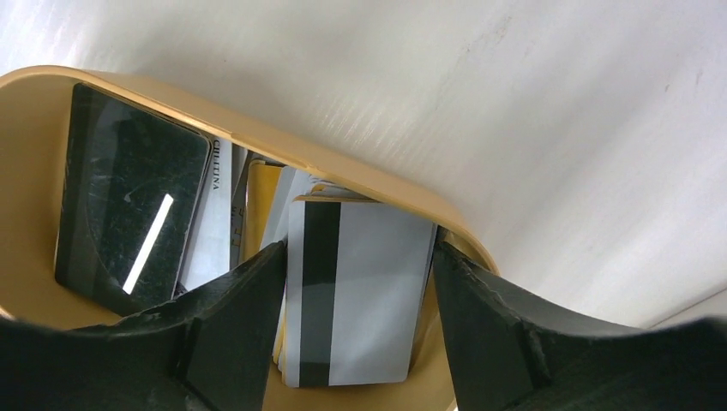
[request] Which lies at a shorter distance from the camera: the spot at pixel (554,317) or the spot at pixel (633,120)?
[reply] the spot at pixel (554,317)
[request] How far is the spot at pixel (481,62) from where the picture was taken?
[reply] 0.143 metres
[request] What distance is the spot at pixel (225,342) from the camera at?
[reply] 0.086 metres
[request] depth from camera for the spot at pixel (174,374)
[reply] 0.063 metres
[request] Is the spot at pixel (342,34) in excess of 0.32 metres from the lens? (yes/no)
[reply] no
